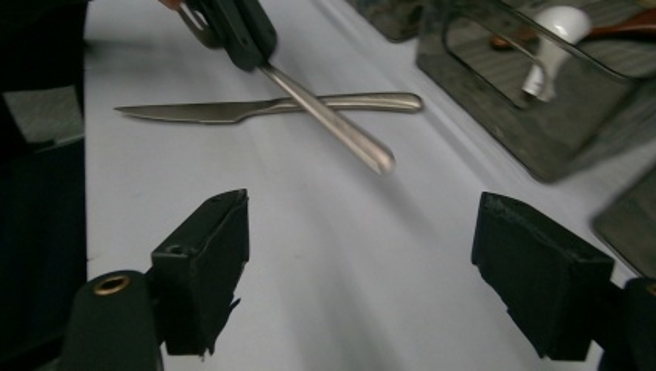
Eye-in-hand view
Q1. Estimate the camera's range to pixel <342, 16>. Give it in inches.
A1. 13.3 inches.

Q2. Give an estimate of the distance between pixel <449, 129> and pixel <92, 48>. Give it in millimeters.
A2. 337 millimeters.

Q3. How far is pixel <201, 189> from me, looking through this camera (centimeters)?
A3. 21.4 centimeters.

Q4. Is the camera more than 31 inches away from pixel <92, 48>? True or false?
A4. False.

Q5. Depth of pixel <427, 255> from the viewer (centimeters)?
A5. 17.9 centimeters.

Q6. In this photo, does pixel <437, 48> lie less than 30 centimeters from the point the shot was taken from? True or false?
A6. True.

